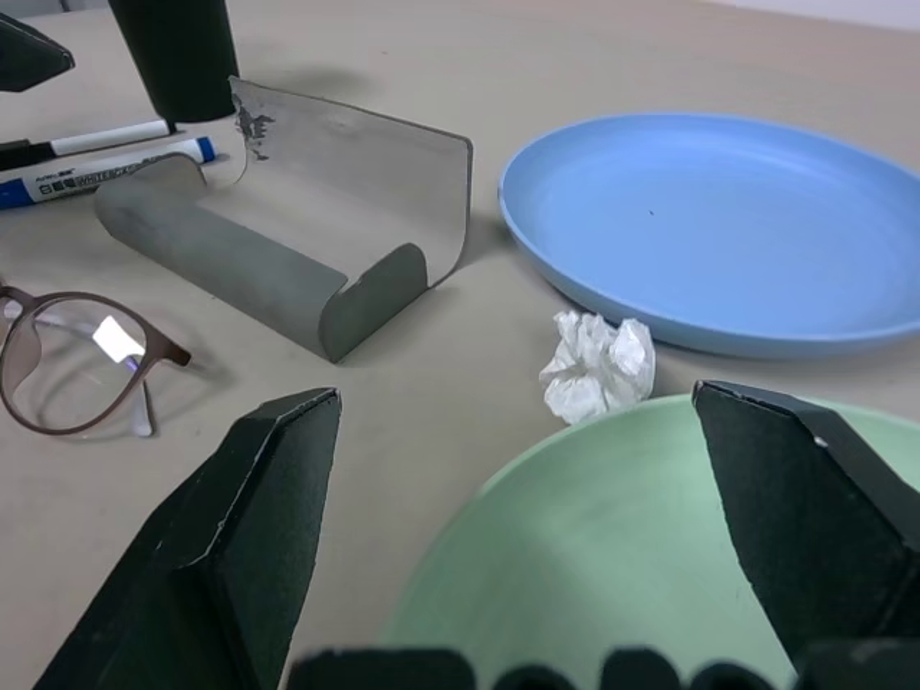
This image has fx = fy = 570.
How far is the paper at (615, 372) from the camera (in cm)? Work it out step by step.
Real span ≈ 3.1 cm
Endpoints: (548, 364), (653, 378)
Span in the image = √((653 − 548)² + (378 − 364)²) = 106 px
Distance = focal length × real span / span in the image = 570 × 3.1 / 106 = 16.7 cm
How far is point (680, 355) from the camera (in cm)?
20.4
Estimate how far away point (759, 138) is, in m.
0.30
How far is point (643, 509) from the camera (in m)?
0.15
